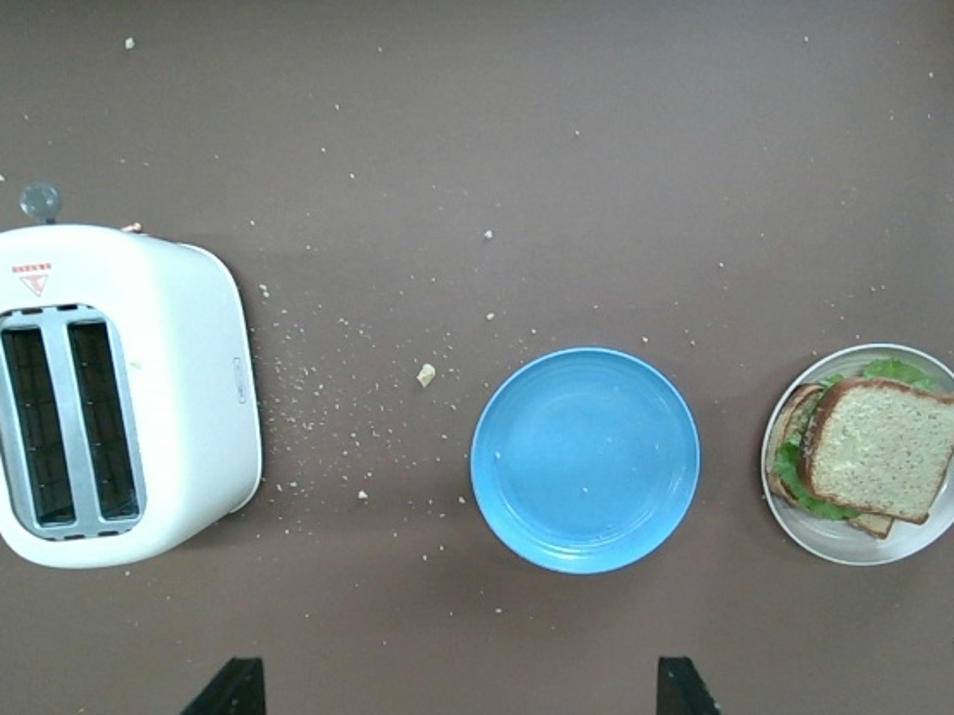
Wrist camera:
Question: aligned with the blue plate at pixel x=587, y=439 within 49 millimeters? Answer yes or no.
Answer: no

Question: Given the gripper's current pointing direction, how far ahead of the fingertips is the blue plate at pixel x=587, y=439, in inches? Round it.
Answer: roughly 17 inches

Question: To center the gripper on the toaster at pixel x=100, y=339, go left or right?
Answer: left

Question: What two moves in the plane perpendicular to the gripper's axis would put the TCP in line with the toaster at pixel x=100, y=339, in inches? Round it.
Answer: left by 10 inches; up by 4 inches

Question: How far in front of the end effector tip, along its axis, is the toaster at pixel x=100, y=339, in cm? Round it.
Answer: roughly 27 centimeters

